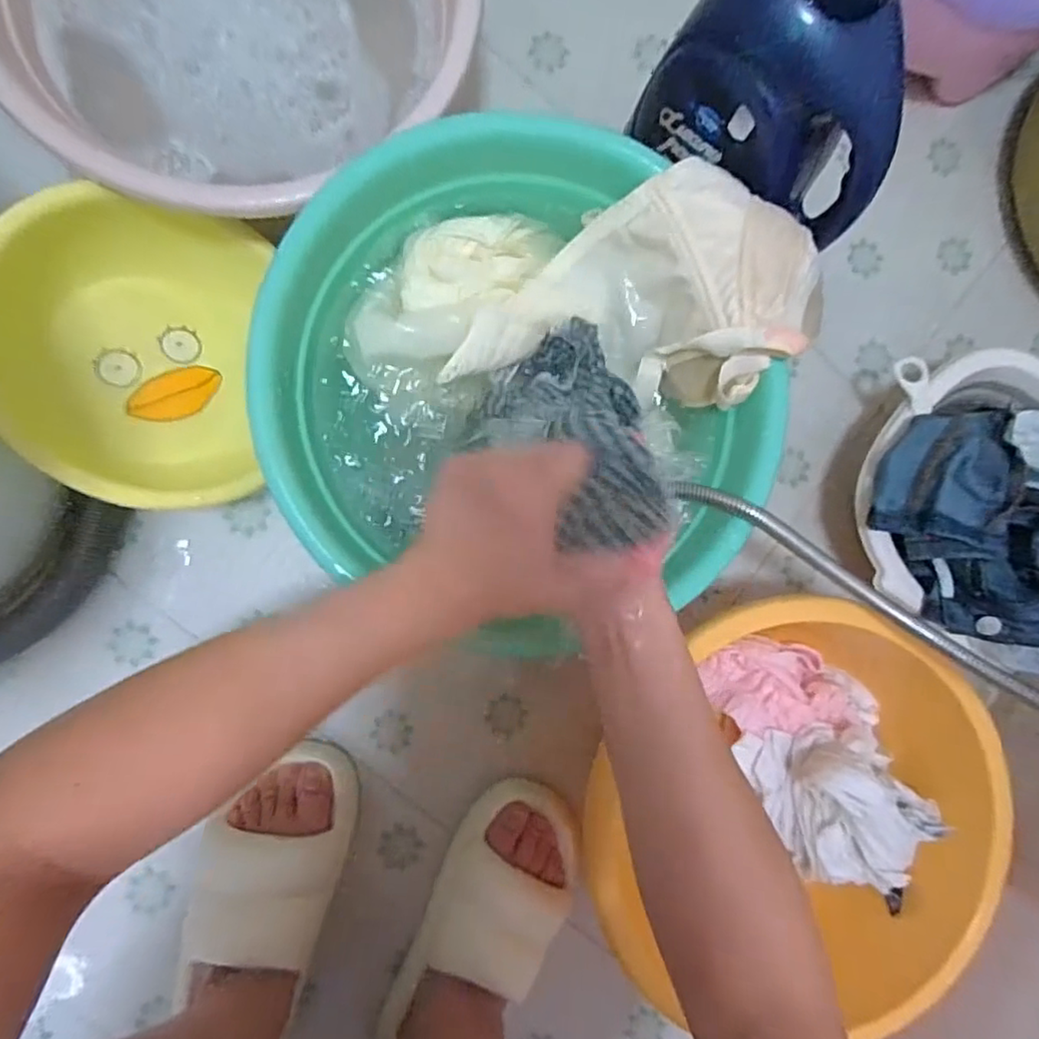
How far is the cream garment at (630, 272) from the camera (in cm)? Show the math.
Edges: (365, 302), (807, 347)
Physical size ≈ 35.8 cm
Apparent size = √((807 − 365)² + (347 − 302)²) = 444 px
Focal length ≈ 620 px
Distance from the camera = focal length × physical size / apparent size = 620 × 35.8 / 444 = 50.0 cm
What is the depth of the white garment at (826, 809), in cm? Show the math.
Edges: (732, 748), (915, 855)
Physical size ≈ 18.2 cm
Apparent size = √((915 − 732)² + (855 − 748)²) = 212 px
Distance from the camera = focal length × physical size / apparent size = 620 × 18.2 / 212 = 53.2 cm
